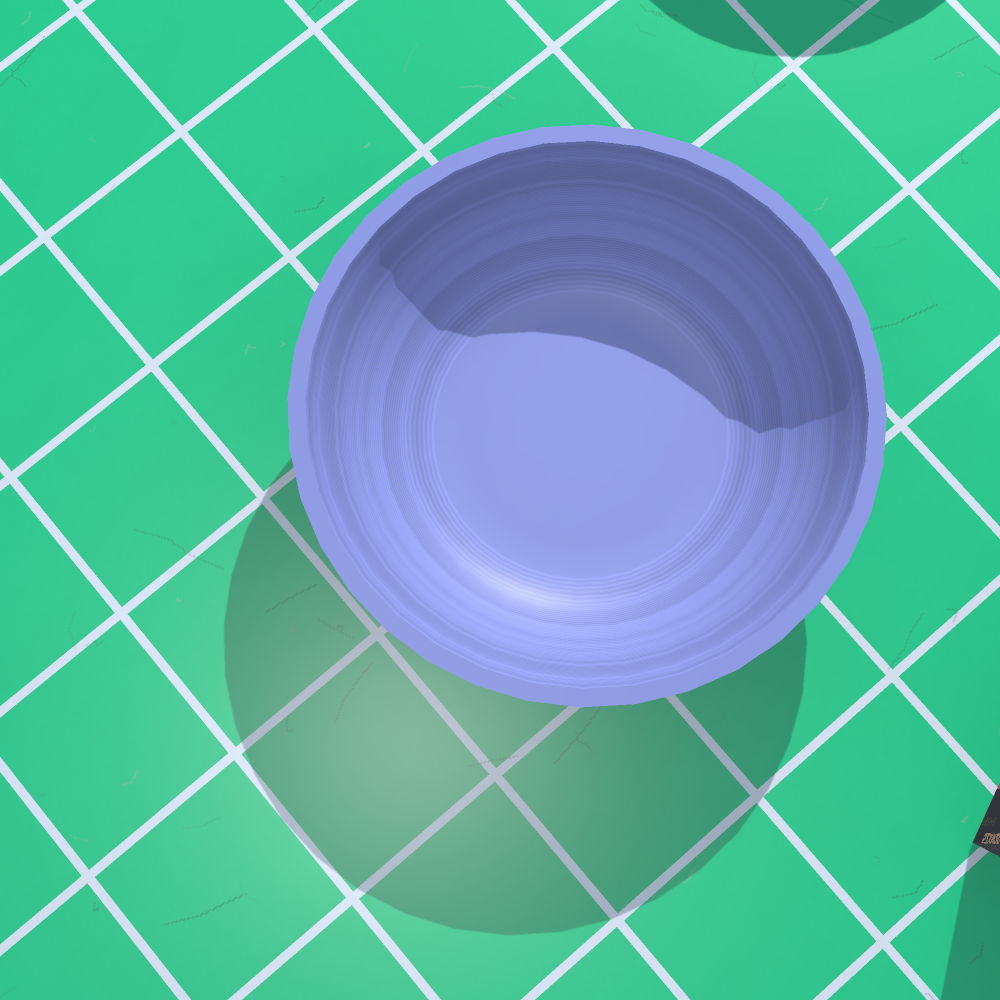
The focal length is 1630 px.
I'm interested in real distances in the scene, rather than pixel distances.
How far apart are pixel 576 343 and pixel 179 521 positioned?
78mm

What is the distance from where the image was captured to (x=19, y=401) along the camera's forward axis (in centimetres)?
29.6

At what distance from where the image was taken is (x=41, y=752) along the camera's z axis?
0.28 meters

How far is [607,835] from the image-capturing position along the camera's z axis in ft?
0.92

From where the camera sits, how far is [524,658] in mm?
270

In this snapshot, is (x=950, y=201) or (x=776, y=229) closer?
(x=776, y=229)

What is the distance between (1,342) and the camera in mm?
298

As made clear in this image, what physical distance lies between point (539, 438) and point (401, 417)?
0.082 ft

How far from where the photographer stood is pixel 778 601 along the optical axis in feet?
0.88

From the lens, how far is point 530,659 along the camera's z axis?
271 mm

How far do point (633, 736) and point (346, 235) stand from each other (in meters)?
0.11

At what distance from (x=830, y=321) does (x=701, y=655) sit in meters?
0.06

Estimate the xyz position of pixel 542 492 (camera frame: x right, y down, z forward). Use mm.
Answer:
(8, -1, 289)

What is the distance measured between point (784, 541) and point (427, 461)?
0.06m

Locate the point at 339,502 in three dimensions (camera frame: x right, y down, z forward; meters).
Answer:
(-0.027, 0.000, 0.273)

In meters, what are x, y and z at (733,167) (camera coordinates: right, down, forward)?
(0.040, -0.057, 0.280)

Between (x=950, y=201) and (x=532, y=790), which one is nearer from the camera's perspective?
(x=532, y=790)

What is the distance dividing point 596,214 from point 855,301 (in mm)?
49

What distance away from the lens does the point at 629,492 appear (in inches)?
11.38

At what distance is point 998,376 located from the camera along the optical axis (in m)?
0.30
